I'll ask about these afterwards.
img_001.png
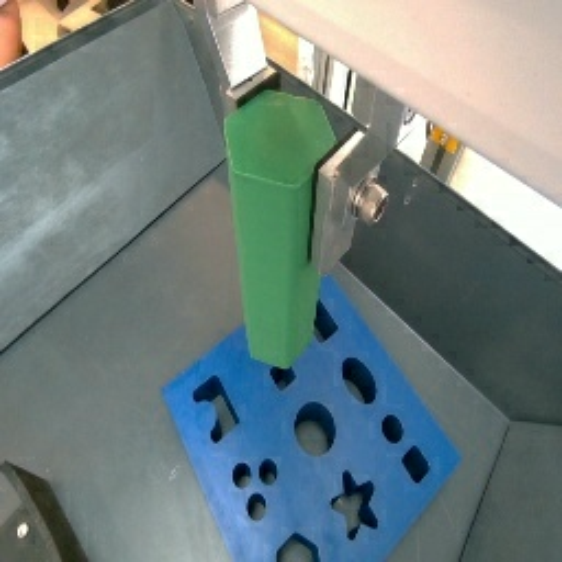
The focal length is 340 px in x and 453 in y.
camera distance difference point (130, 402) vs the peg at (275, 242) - 11.7 in
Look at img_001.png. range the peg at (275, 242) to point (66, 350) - 16.9 in
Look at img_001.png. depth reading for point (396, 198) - 15.9 in
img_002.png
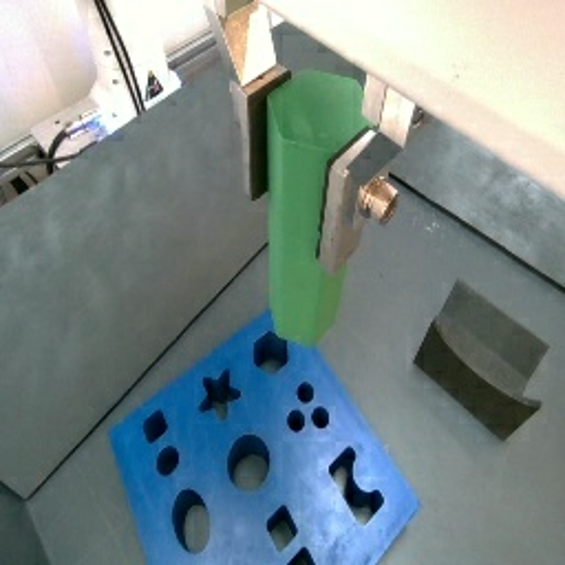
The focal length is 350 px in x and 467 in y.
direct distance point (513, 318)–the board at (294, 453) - 14.0 in
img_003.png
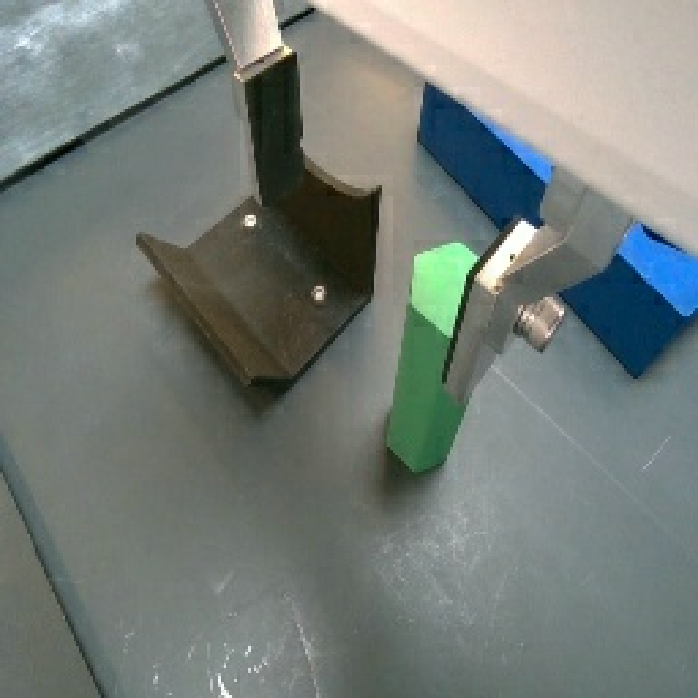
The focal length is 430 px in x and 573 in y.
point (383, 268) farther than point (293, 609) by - 3.9 in
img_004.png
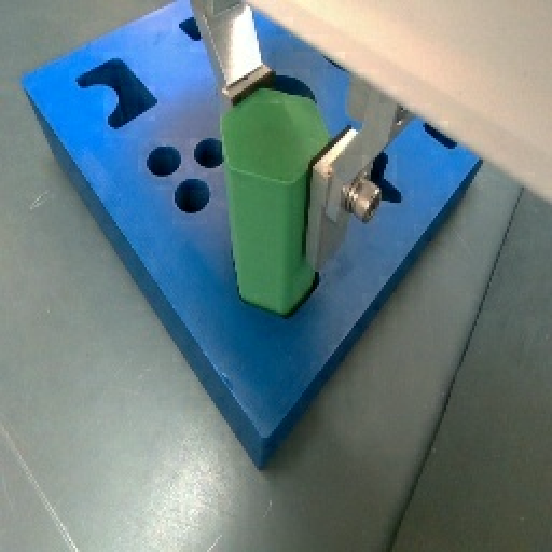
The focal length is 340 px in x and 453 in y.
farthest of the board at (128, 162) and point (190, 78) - Point (190, 78)
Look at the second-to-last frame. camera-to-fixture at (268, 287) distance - 11.8 in
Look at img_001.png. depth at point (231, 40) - 4.6 in
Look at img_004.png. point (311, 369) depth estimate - 6.0 in
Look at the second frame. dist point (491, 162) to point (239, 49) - 21.9 in
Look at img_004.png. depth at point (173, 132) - 8.1 in
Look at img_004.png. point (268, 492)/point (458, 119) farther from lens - Point (268, 492)
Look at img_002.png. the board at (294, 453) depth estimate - 13.9 in
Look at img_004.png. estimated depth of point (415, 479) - 7.0 in
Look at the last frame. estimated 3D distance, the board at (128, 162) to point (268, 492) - 6.2 in
